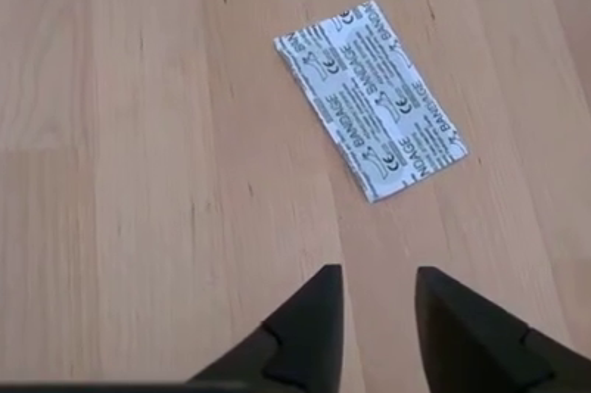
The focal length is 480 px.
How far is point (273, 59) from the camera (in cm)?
21.9
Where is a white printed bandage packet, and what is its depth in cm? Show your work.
Position in the image: (389, 127)
Endpoints: (325, 21), (421, 178)
Span in pixels = sqrt((421 - 325)^2 + (178 - 21)^2) = 184 px
True span ≈ 9.0 cm
Depth = focal length * true span / span in pixels = 480 * 9.0 / 184 = 23.5 cm
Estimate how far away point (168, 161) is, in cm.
19.6
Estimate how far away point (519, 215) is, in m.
0.22
